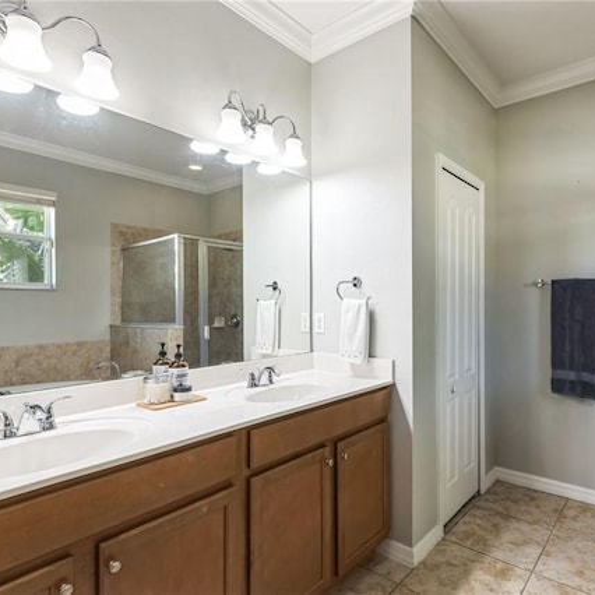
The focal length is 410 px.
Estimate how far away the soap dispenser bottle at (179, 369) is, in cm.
162.6
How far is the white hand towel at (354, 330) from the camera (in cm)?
206.6
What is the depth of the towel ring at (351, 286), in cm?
217.3
